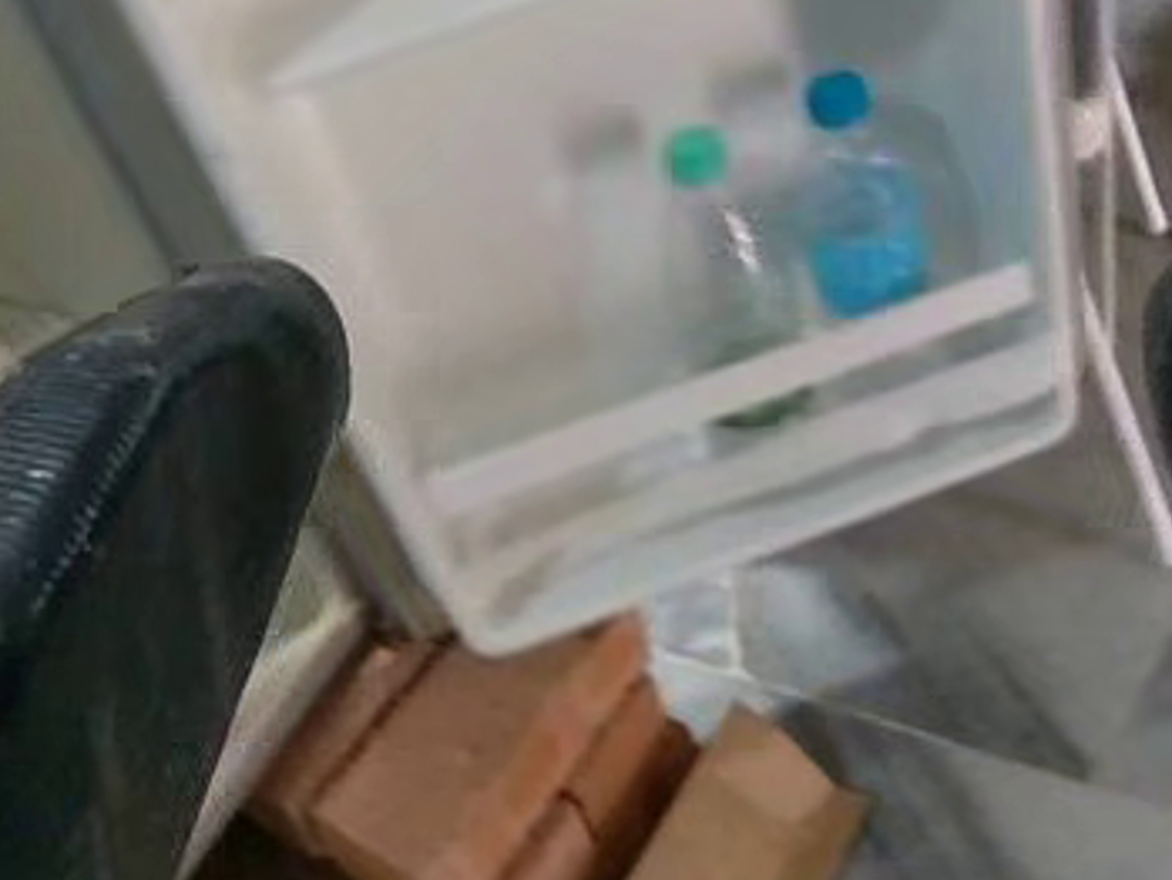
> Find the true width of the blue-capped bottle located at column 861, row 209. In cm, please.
Looks like 6.1 centimeters.
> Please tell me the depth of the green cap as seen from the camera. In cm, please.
Around 63.9 centimeters.
